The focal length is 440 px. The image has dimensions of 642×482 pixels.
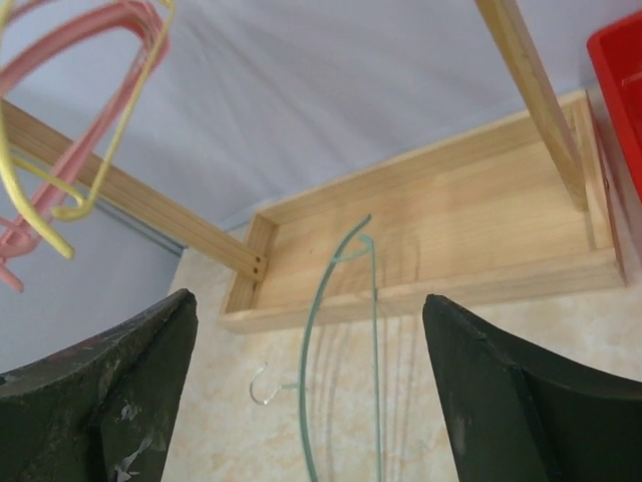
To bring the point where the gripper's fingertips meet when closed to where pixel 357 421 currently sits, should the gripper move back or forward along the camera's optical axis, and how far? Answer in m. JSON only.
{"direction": "forward", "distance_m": 0.366}

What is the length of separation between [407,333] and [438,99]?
0.36m

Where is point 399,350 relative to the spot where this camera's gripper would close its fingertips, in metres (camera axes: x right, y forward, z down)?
(0.098, 0.380, 0.113)

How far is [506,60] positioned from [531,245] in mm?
235

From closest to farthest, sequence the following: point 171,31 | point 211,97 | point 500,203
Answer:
point 500,203
point 171,31
point 211,97

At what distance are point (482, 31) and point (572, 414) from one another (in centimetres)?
60.3

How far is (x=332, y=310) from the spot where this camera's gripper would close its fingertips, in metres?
0.44

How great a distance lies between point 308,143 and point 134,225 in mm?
498

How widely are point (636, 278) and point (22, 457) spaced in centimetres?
48.4

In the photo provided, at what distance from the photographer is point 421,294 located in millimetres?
496

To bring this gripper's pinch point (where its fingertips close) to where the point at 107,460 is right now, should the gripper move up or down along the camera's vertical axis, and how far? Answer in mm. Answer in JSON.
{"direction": "down", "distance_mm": 21}

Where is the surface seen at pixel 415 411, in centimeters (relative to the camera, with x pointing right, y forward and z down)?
(10.5, 47.4, 18.8)

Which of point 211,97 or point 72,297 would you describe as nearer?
point 211,97

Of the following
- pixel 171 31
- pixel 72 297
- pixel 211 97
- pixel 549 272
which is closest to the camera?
pixel 549 272

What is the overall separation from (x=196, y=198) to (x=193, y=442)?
506mm

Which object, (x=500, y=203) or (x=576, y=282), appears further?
(x=500, y=203)

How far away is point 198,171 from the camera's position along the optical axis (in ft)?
2.92

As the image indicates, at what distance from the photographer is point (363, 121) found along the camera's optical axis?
715 millimetres

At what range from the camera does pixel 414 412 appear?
1.560 feet

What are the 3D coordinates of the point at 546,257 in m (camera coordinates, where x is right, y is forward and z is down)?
(0.246, 0.466, 0.018)

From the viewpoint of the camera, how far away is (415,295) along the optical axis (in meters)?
0.50

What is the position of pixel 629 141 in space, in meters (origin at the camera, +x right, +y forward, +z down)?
(0.288, 0.396, -0.093)

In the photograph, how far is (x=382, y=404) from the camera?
50.6cm

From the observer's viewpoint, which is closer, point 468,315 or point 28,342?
point 468,315

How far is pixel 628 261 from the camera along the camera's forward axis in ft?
1.36

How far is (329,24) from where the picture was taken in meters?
0.59

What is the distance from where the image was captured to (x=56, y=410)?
0.220 ft
